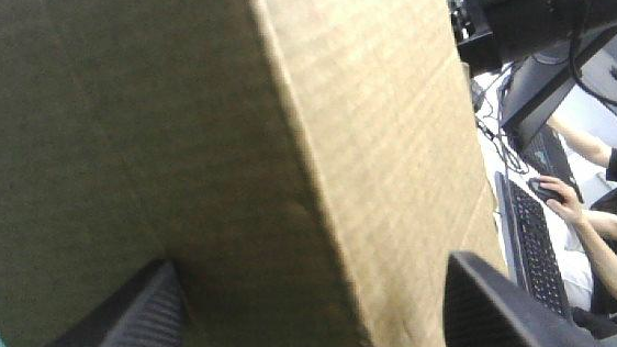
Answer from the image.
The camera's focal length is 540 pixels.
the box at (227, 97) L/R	left
